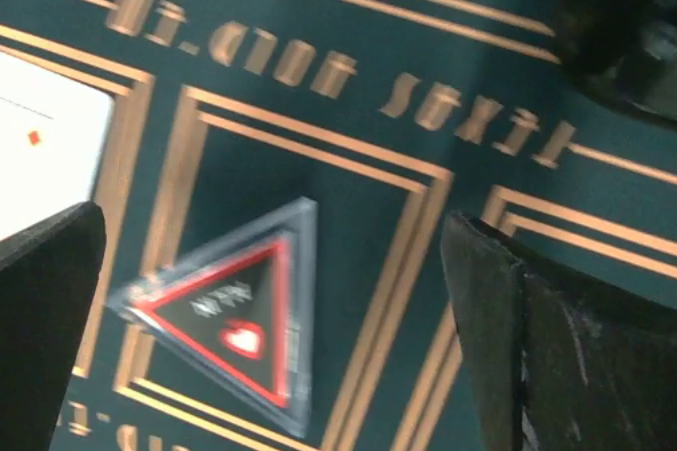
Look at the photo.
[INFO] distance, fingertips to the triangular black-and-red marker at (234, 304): 3.8 cm
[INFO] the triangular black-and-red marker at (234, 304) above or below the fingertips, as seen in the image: below
